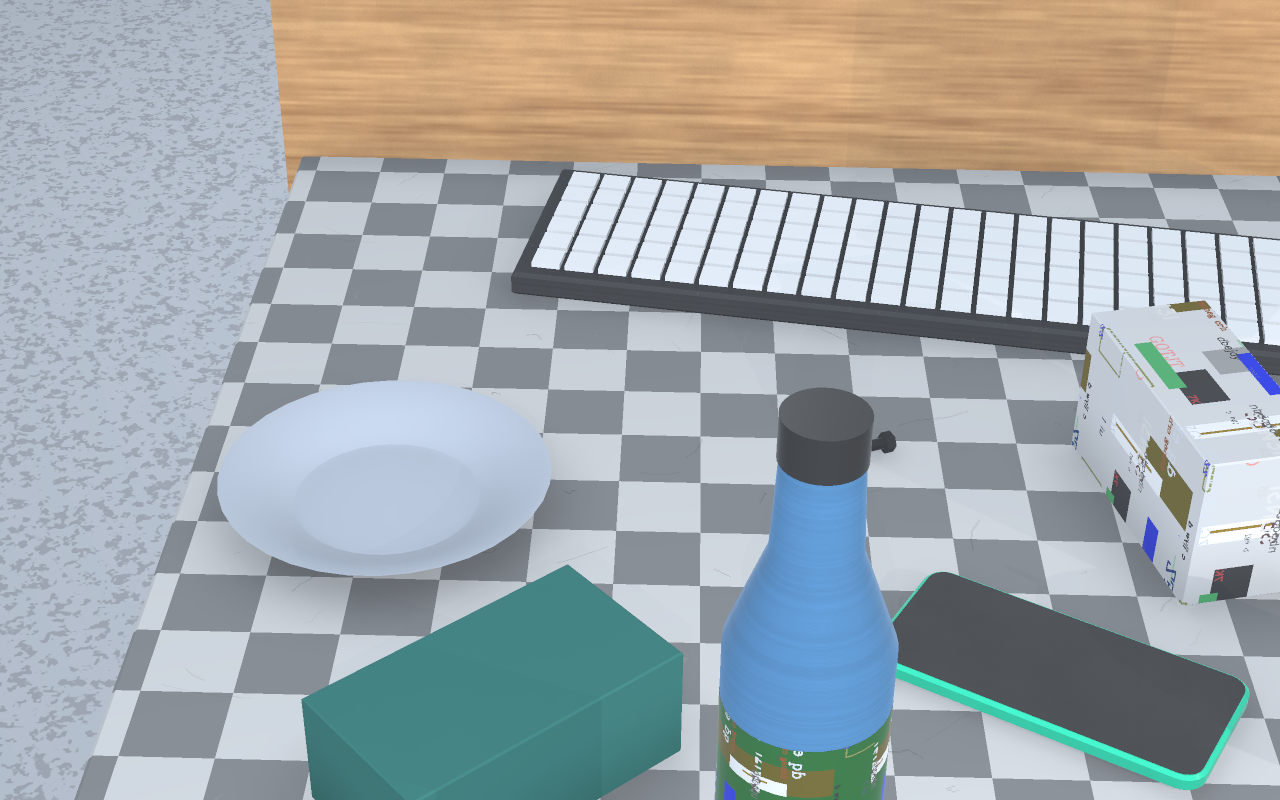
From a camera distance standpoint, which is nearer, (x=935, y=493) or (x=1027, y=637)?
(x=1027, y=637)

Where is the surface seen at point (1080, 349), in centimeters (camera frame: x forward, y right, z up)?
(110.0, 23.6, 2.7)

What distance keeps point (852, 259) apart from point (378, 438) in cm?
29.8

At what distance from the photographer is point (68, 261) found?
257.9cm

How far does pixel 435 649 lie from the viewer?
0.82 meters

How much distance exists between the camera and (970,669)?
34.60 inches

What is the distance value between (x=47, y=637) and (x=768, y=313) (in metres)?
1.11

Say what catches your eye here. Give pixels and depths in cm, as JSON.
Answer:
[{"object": "phone", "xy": [1068, 679], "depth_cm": 87.4}]

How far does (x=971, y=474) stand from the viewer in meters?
1.01

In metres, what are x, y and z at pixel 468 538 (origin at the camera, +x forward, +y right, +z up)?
(0.947, -0.079, -0.064)

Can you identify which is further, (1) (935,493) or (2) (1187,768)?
(1) (935,493)

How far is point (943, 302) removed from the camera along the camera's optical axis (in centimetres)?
111.4

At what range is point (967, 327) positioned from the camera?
3.627ft

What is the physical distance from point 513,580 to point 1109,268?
412mm

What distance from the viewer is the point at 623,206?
3.961 feet

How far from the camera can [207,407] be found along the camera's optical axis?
2.31m

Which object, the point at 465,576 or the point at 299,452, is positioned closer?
the point at 465,576

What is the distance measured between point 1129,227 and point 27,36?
2.35 m
